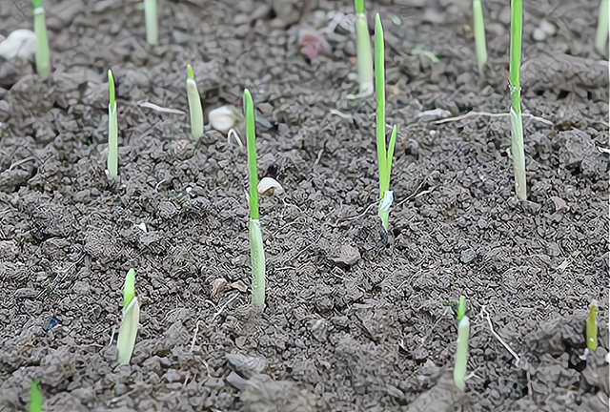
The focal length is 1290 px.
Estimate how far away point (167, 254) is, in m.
0.692
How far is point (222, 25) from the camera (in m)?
0.878
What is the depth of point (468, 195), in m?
0.725
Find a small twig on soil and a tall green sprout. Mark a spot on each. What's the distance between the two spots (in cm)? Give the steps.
Small twig on soil: pixel (491, 115), depth ≈ 77.8 cm
Tall green sprout: pixel (254, 213), depth ≈ 61.9 cm
Offset across the image ≈ 14.9 cm
Depth offset = 77.8 - 61.9 = 15.9 cm
Straight-line distance = √(offset across the image² + depth offset²) = √(14.9² + 15.9²) = 21.8 cm
